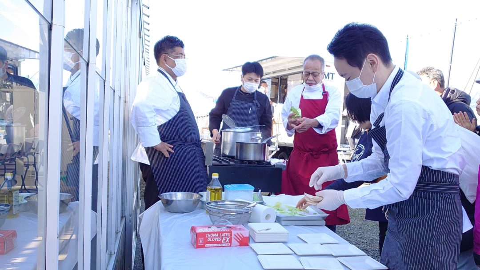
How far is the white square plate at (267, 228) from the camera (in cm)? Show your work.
Opposite edges: (249, 228), (284, 228)
Real size: about 17.2 cm
Size in pixels = 284 - 249 = 35 px
Focal length: about 350 px
Distance from the camera = focal length * real size / size in pixels = 350 * 17.2 / 35 = 172.0 cm
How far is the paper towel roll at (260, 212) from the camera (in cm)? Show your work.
Opposite edges: (251, 214), (276, 214)
Real size: about 13.8 cm
Size in pixels = 276 - 251 = 25 px
Distance from the camera = focal length * real size / size in pixels = 350 * 13.8 / 25 = 193.2 cm
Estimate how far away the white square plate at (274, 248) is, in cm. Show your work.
Opposite edges: (249, 244), (293, 253)
Real size: about 19.4 cm
Size in pixels = sqrt((293 - 249)^2 + (253 - 244)^2) = 45 px
Distance from the camera = focal length * real size / size in pixels = 350 * 19.4 / 45 = 150.9 cm
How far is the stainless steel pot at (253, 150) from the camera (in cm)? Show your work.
Opposite edges: (235, 151), (268, 152)
Real size: about 28.5 cm
Size in pixels = sqrt((268 - 235)^2 + (152 - 151)^2) = 33 px
Distance from the camera = focal length * real size / size in pixels = 350 * 28.5 / 33 = 302.3 cm
